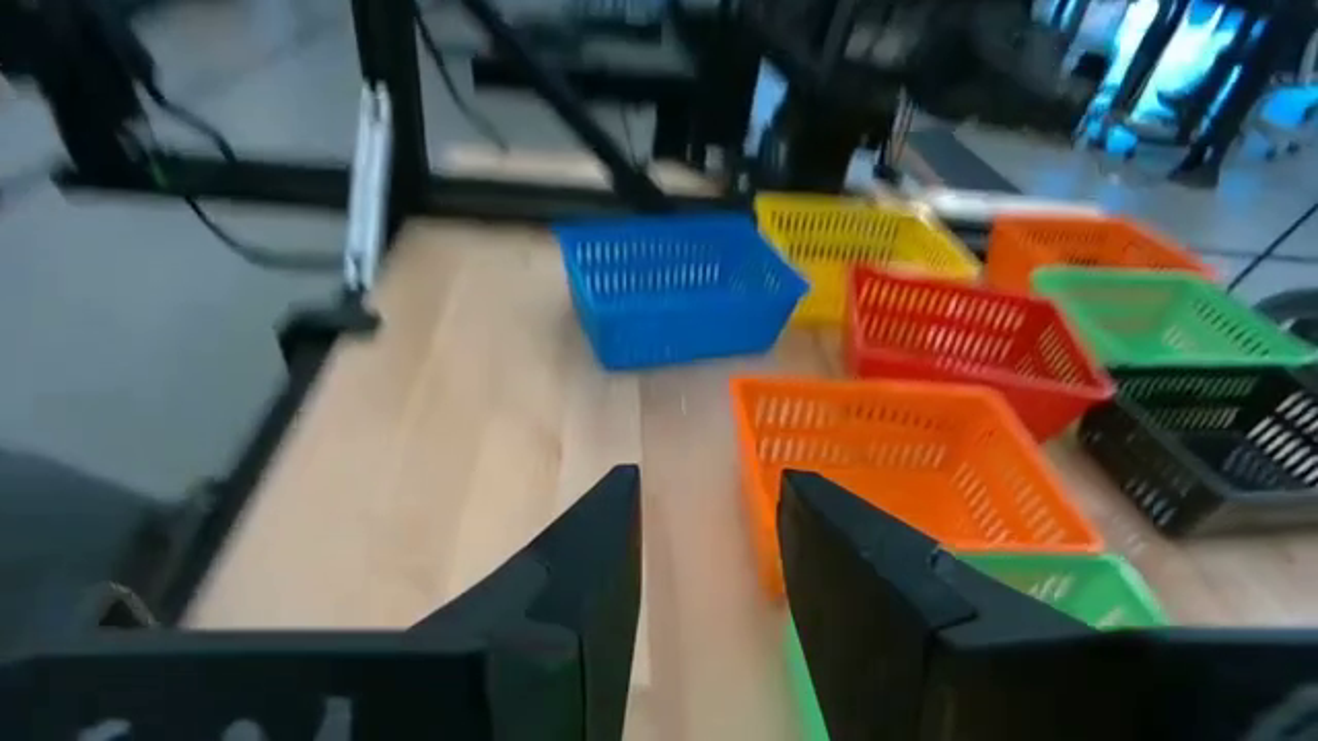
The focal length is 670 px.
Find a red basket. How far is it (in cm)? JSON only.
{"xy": [935, 330], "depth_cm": 48.3}
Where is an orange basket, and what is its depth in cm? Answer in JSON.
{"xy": [1032, 239], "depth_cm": 60.0}
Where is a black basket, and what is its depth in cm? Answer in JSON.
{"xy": [1209, 439], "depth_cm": 45.2}
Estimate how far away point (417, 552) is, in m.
0.315
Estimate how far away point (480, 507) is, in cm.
34.1
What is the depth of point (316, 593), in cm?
29.3
